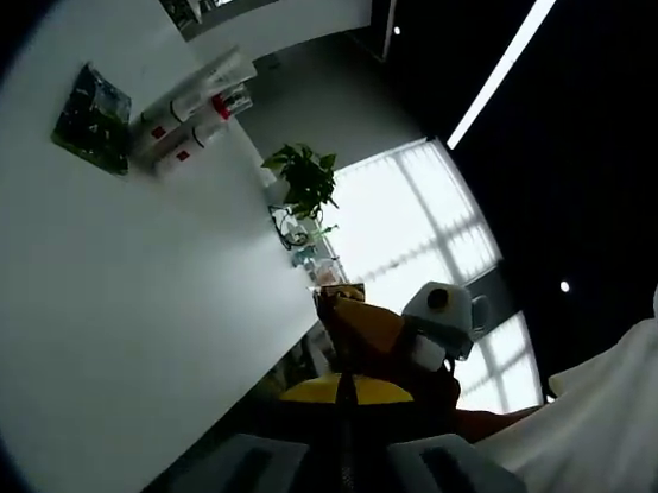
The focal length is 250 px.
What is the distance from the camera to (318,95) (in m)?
2.687

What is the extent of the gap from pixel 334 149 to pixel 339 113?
50.6 cm

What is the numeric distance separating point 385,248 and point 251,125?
2101 mm

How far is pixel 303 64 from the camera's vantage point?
275.2 cm

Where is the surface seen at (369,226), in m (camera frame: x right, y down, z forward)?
(0.416, -0.207, 2.538)

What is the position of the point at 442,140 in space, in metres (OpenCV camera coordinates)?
(1.357, -1.312, 2.650)

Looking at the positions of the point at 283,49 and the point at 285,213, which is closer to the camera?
the point at 285,213

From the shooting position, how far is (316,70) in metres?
2.739

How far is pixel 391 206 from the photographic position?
2.563 meters

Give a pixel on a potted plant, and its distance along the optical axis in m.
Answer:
(304, 185), 1.124 m

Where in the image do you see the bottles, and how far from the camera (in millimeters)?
(203, 125), 273 millimeters

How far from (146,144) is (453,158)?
10.111 feet

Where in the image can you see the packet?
[93,118]

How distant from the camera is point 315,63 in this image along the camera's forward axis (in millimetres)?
2757

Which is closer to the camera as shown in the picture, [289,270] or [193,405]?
[193,405]

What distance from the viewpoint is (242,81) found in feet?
0.879

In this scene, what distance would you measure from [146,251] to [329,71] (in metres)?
3.428

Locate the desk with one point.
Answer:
(107, 316)

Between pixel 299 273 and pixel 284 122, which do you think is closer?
pixel 299 273

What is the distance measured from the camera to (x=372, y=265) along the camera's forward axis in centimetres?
248.2

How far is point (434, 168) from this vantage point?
2618 mm
